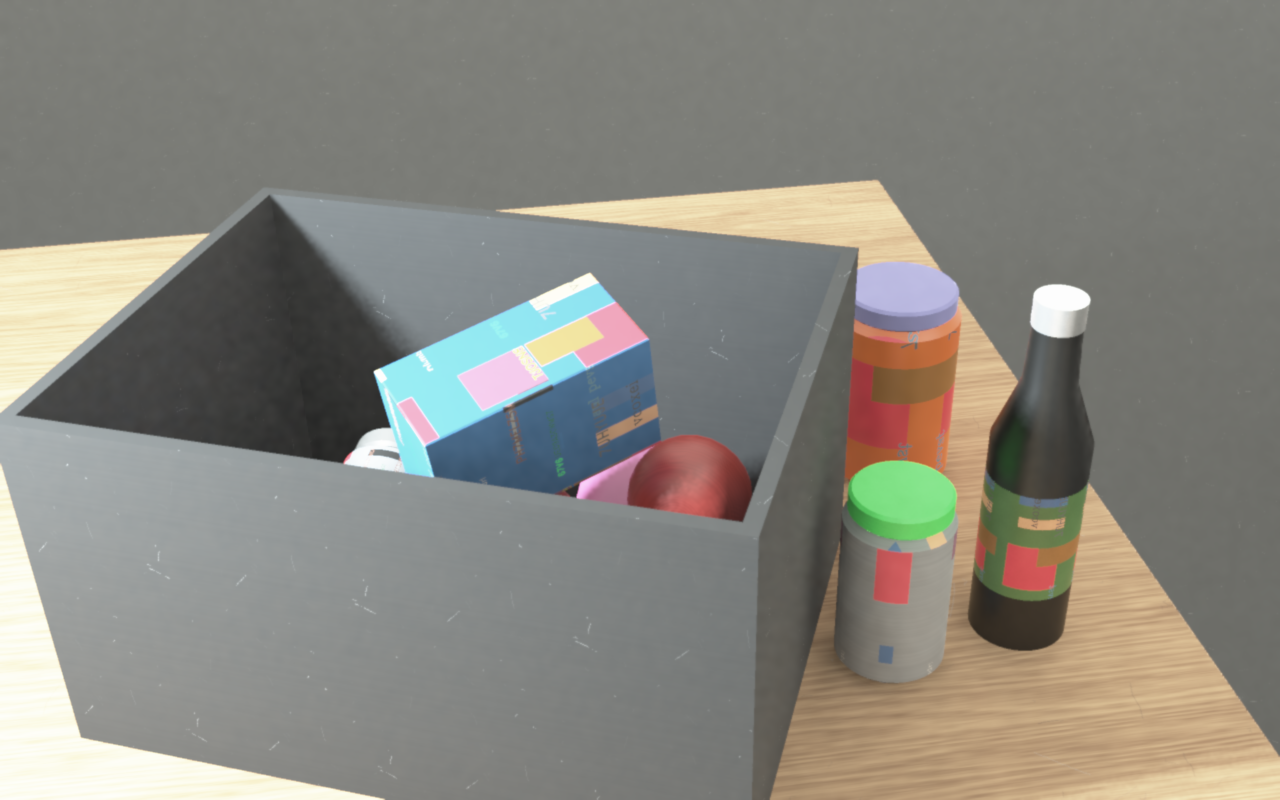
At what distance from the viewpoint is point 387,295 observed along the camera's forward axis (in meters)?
1.03

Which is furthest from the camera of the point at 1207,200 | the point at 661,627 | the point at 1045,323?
the point at 1207,200

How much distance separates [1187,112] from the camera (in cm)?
370.5

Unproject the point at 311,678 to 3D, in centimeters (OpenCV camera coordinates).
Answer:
(-17.5, 14.8, 81.1)

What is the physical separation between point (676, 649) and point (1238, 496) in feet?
6.12

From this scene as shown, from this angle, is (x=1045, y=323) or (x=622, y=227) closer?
(x=1045, y=323)

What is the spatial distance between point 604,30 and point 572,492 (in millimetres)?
3431

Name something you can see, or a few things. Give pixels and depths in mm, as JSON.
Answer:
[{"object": "box", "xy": [528, 395], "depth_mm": 762}]

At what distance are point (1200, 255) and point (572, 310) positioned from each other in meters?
2.55

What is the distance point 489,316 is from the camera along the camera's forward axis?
101.5 centimetres

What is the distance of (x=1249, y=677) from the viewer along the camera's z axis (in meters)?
2.01

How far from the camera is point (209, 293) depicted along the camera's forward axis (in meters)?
0.95

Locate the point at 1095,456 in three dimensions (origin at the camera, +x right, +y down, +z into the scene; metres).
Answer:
(0.735, 0.091, 2.457)

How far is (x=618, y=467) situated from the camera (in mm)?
916

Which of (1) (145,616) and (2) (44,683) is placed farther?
(2) (44,683)

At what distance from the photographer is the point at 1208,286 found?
2943 millimetres

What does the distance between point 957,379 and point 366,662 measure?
0.60 meters

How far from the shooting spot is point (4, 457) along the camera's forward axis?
786 millimetres
